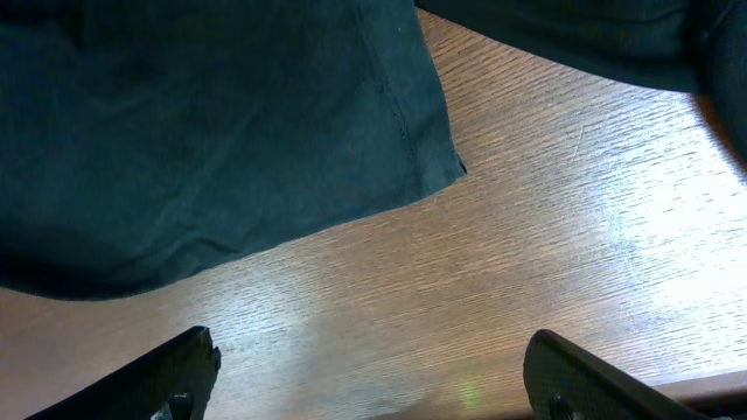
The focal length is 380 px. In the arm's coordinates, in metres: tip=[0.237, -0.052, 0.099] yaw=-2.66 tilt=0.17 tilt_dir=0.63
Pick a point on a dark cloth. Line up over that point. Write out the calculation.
Dark cloth: at (224, 124)
Going straight down, the gripper lands at: (407, 186)
Error right in the image ≈ -0.096 m
Error up in the image ≈ 0.026 m
Image right, in the arm's axes = (cos(yaw), sin(yaw)) = (cos(-2.66), sin(-2.66)) = (-0.886, -0.463)
Image up, in the arm's axes = (-sin(yaw), cos(yaw)) = (0.463, -0.886)
Move = error right × image right + error up × image up = -0.096 × (-0.886, -0.463) + 0.026 × (0.463, -0.886) = (0.097, 0.021) m
New position = tip + move = (0.237, -0.052) + (0.097, 0.021) = (0.334, -0.031) m
Length of the move = √(0.097² + 0.021²) = 0.099 m
Lined up already (within 0.02 m)? 0.099 ≥ 0.02, so no
